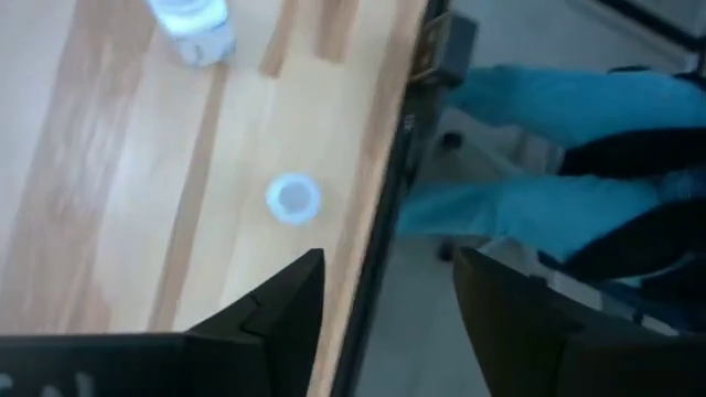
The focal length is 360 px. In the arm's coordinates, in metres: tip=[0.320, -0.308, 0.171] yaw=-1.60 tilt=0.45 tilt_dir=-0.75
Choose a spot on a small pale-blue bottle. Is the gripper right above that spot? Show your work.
Small pale-blue bottle: at (293, 199)
Where the gripper would land: (303, 223)
Gap right in the picture: about -0.008 m
Gap up in the picture: about 0.019 m
Picture right, in the arm's axes = (cos(yaw), sin(yaw)) = (cos(-1.60), sin(-1.60)) = (-0.029, -1.000)
Picture up, in the arm's axes = (-sin(yaw), cos(yaw)) = (1.000, -0.029)
Move = gap right * picture right + gap up * picture up = -0.008 * (-0.029, -1.000) + 0.019 * (1.000, -0.029) = (0.019, 0.007) m
Goal = tip + move = (0.320, -0.308) + (0.019, 0.007) = (0.339, -0.301) m
Distance to move = sqrt(0.019^2 + 0.007^2) = 0.02025 m
Lined up (within 0.02 m)? 0.02025 >= 0.02, so no
